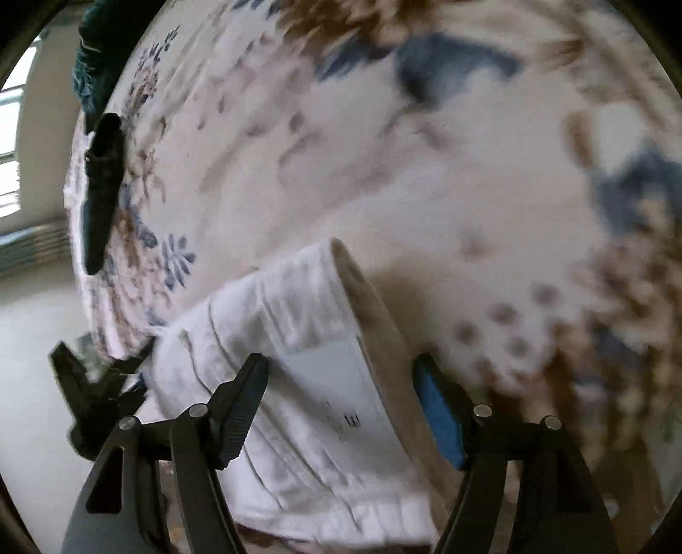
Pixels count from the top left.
Is the bed near [426, 171] in excess of 60 millimeters from the lens? yes
